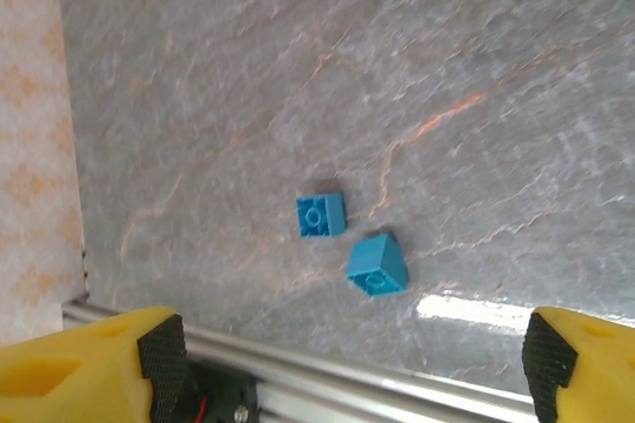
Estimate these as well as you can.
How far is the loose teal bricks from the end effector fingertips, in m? 0.255 m
